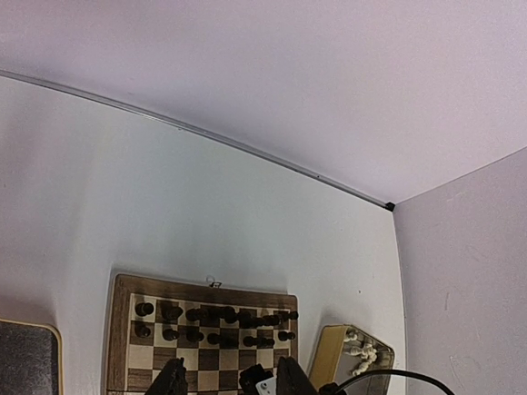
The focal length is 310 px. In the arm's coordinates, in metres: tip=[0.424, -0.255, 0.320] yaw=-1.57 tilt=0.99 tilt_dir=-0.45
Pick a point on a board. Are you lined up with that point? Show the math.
Board: at (136, 359)
Going straight down, the gripper lands at: (91, 339)
Error right in the image ≈ 0.053 m
Error up in the image ≈ -0.019 m
Image right, in the arm's axes = (cos(yaw), sin(yaw)) = (cos(-1.57), sin(-1.57)) = (0.001, -1.000)
Image up, in the arm's axes = (-sin(yaw), cos(yaw)) = (1.000, 0.001)
Move = error right · image right + error up · image up = 0.053 · (0.001, -1.000) + (-0.019) · (1.000, 0.001) = (-0.019, -0.053) m
New position = tip + move = (0.424, -0.255) + (-0.019, -0.053) = (0.405, -0.308) m
Length of the move = √((-0.019)² + (-0.053)²) = 0.056 m
Lined up (within 0.02 m)? 0.056 ≥ 0.02, so no
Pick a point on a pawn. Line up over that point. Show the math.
Pawn: at (283, 335)
Going straight down, the gripper lands at: (91, 339)
Error right in the image ≈ 0.271 m
Error up in the image ≈ 0.017 m
Image right, in the arm's axes = (cos(yaw), sin(yaw)) = (cos(-1.57), sin(-1.57)) = (0.001, -1.000)
Image up, in the arm's axes = (-sin(yaw), cos(yaw)) = (1.000, 0.001)
Move = error right · image right + error up · image up = 0.271 · (0.001, -1.000) + 0.017 · (1.000, 0.001) = (0.017, -0.271) m
New position = tip + move = (0.424, -0.255) + (0.017, -0.271) = (0.441, -0.526) m
Length of the move = √(0.017² + (-0.271)²) = 0.272 m
Lined up already (within 0.02 m)? 0.272 ≥ 0.02, so no
